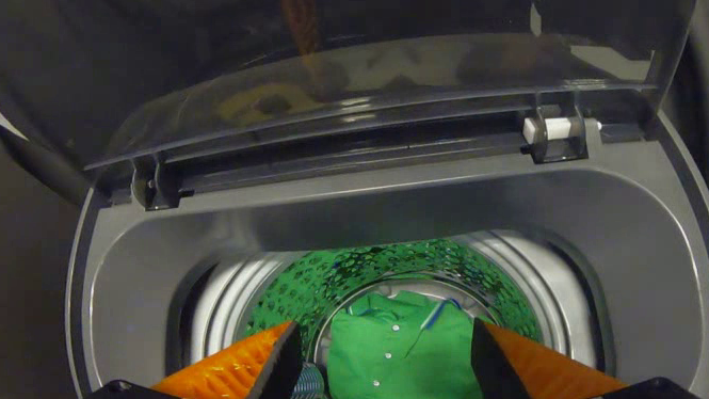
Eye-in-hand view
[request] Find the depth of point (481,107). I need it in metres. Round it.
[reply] It's roughly 0.16 metres from the lens.
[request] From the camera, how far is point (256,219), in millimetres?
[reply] 203 millimetres.
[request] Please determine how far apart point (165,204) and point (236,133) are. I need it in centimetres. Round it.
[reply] The distance is about 7 centimetres.
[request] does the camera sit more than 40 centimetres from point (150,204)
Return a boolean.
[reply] false
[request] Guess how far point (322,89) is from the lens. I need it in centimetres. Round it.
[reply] Around 15 centimetres.
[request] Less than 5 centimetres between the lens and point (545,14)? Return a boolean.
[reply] false
